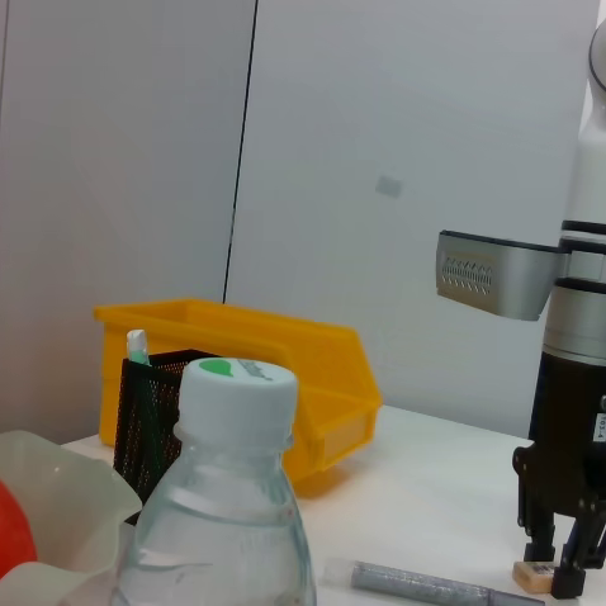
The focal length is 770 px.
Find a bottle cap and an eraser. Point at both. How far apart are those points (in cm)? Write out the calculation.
Bottle cap: pixel (238, 392), depth ≈ 19.7 cm
Eraser: pixel (535, 578), depth ≈ 48.3 cm
Difference across the image ≈ 21.8 cm
Depth difference = 48.3 - 19.7 = 28.6 cm
Distance = sqrt(difference across the image^2 + depth difference^2) = sqrt(21.8^2 + 28.6^2) = 36.0 cm
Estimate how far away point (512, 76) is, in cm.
85.9
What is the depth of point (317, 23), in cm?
92.3
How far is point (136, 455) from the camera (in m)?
0.51
